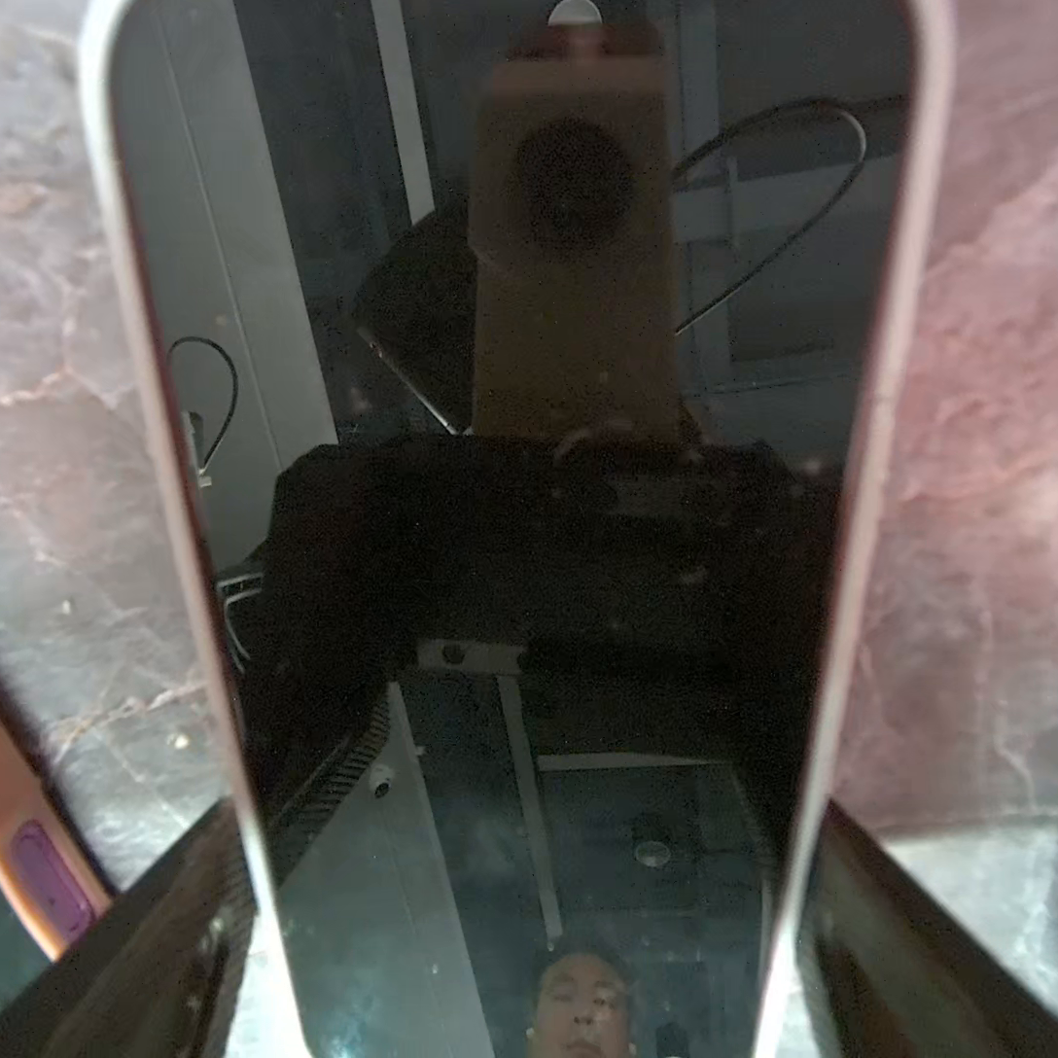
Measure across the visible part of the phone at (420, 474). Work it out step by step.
True size ~ 8.7 cm
Edge pixels: (159, 474), (885, 474)
Apparent size = 885 - 159 = 726 px
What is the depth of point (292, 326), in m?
0.074
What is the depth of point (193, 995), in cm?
8.0
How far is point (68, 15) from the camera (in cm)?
6.5
